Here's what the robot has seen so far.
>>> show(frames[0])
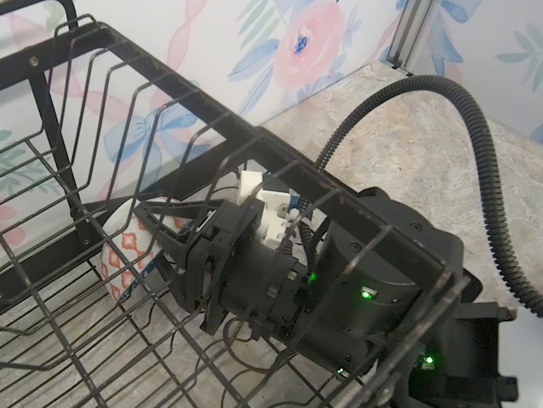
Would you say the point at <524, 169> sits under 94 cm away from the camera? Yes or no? yes
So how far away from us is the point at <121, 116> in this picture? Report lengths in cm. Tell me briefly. 44.0 cm, roughly.
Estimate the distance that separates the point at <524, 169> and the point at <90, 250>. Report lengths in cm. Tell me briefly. ~57.3 cm
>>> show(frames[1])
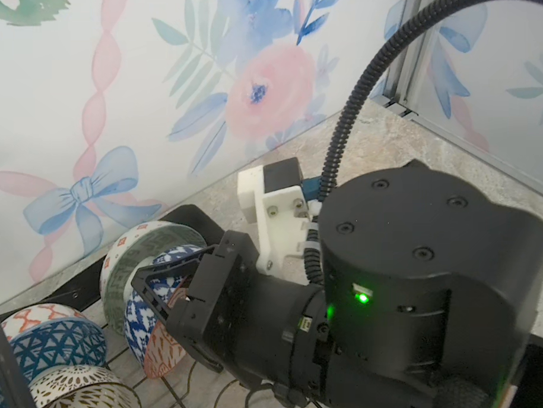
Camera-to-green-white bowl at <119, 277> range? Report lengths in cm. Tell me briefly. It's roughly 32.6 cm from the lens.
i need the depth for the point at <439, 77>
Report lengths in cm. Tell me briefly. I'd say 67.7 cm.
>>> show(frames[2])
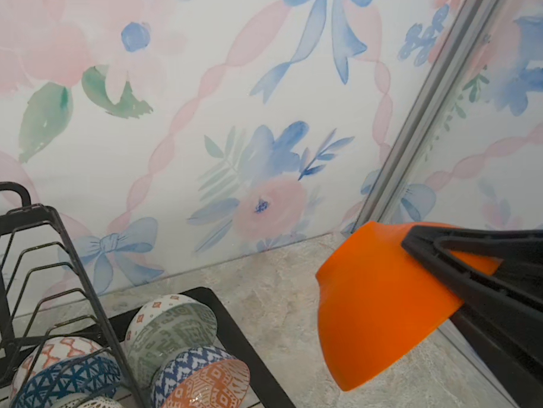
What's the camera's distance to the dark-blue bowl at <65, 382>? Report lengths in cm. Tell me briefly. Estimated at 32.7 cm.
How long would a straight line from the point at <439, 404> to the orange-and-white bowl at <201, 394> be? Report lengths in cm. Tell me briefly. About 32.3 cm, straight-line.
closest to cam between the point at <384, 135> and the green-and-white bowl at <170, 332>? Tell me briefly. The green-and-white bowl at <170, 332>, I think.
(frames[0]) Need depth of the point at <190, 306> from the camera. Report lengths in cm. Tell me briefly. Maybe 29.1 cm.
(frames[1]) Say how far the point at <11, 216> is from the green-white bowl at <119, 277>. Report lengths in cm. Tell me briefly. Just about 16.9 cm.
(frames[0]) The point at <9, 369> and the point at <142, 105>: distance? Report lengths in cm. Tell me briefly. About 30.4 cm apart.
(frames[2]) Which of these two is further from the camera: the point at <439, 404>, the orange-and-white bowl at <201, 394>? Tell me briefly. I'd go with the point at <439, 404>.
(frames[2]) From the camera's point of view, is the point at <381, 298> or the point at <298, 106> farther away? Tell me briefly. The point at <298, 106>, I'd say.
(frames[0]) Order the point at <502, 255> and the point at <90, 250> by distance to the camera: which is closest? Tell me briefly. The point at <502, 255> is closer to the camera.
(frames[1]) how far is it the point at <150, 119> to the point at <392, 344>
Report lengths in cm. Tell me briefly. Straight line: 37.3 cm.
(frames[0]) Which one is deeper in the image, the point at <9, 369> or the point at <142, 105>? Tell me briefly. It would be the point at <142, 105>.
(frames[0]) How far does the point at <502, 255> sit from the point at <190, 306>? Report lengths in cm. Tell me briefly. Around 18.8 cm, point to point.
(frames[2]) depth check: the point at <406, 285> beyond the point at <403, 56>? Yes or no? no
